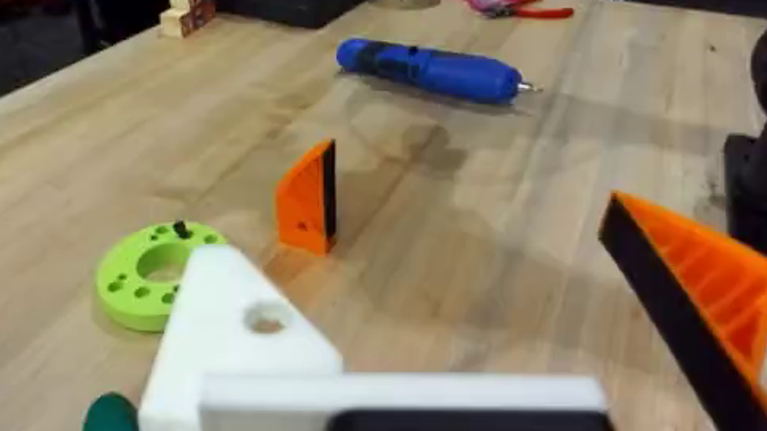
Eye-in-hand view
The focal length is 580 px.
Looking at the picture, what's the actual width of the screwdriver, in centimetres? Round it. Reply in plain English. Edge to edge, the screwdriver spans 4cm.
distance from camera to the screwdriver, in centimetres? Round it. Reply in plain English. The image puts the screwdriver at a depth of 59cm.
